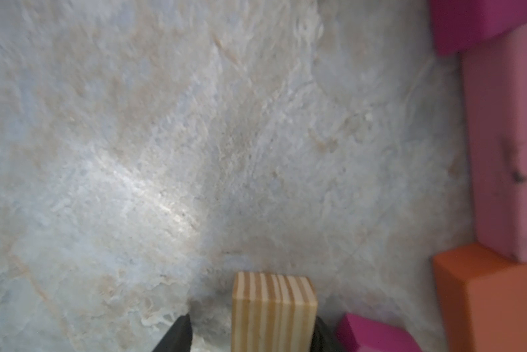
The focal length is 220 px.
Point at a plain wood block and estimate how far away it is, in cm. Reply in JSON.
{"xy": [274, 300], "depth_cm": 7.8}
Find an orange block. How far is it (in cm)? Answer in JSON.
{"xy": [503, 300], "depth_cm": 7.2}
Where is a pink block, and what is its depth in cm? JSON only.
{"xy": [512, 165], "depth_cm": 6.1}
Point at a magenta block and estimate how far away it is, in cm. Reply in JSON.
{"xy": [381, 346], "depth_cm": 8.2}
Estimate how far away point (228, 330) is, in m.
0.102
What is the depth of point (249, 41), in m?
0.070
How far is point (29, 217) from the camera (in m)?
0.090
